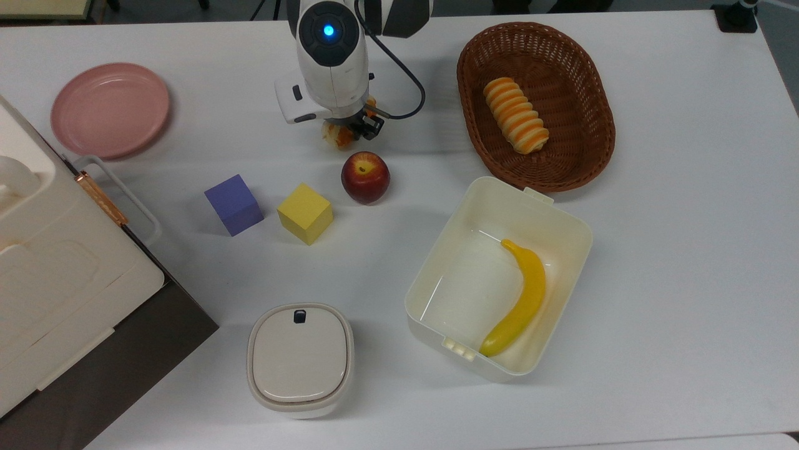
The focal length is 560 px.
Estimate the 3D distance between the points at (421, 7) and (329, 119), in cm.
22.5
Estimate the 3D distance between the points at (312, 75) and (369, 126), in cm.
23.7
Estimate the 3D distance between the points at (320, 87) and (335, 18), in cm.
8.9
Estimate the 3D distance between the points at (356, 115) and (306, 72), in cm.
17.4
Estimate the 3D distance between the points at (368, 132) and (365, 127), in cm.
4.1
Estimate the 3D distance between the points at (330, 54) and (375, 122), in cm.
25.6
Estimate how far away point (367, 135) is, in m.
0.913
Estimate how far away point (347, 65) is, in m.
0.645
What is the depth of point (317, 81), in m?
0.672
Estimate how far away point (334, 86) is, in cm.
67.8
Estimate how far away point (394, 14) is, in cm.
68.8
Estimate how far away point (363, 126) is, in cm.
93.3
